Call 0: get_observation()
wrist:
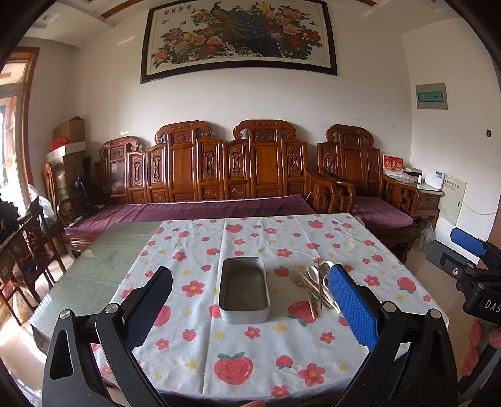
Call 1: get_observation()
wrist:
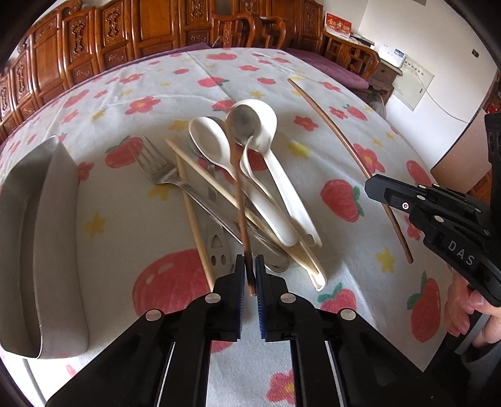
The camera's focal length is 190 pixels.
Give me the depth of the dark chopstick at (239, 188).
0.15m
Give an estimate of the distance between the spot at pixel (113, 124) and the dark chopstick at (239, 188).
0.22m
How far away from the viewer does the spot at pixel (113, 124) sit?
0.20m
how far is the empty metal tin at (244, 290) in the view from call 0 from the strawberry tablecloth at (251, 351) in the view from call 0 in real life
0.20m
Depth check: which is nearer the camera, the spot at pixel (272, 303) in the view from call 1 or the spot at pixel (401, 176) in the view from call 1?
The spot at pixel (272, 303) in the view from call 1
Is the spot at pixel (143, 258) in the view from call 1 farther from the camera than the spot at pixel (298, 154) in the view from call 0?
No
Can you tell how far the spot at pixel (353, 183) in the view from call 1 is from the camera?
0.19m
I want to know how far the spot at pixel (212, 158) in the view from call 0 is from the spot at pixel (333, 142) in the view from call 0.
1.07m
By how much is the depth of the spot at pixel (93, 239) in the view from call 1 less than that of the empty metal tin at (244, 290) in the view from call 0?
0.40m
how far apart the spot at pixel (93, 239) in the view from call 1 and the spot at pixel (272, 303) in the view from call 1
0.15m
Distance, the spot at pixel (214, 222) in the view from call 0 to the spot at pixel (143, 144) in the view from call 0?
1.22m
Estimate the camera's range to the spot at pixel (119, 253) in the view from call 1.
0.12m
